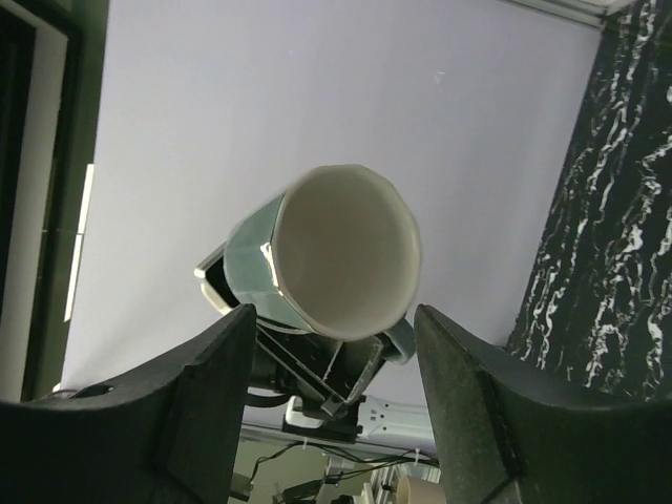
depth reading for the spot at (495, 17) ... 823 mm.
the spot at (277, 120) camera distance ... 831 mm.
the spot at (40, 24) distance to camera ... 2029 mm.
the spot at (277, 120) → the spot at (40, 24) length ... 2019 mm.
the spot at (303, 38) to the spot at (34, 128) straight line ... 1987 mm.
